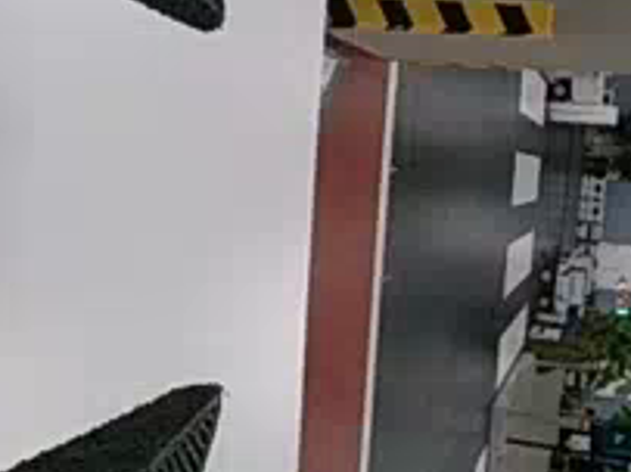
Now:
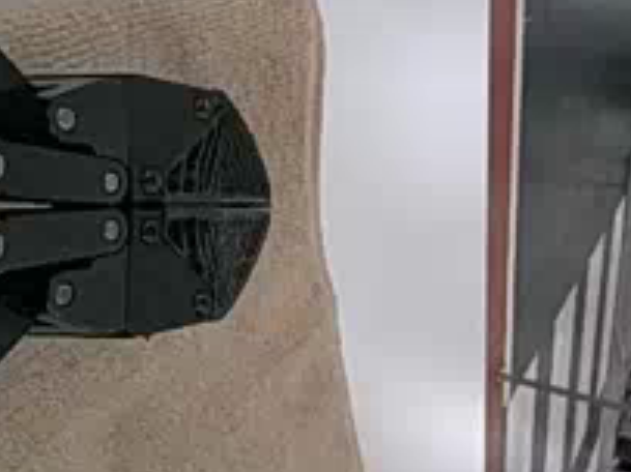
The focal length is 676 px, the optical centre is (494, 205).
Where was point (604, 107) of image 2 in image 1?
[463, 355]
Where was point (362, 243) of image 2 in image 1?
out of view
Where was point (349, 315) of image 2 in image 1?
out of view
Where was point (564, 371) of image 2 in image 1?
out of view
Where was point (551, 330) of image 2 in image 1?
out of view
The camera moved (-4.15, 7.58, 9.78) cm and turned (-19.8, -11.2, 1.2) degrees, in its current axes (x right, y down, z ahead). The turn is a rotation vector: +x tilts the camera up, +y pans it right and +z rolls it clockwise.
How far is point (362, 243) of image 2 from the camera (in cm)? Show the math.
Match in image 1: out of view, so can't triangulate
Depth ≈ 38.2 cm
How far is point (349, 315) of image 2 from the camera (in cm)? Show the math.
Match in image 1: out of view, so can't triangulate
Depth ≈ 37.9 cm
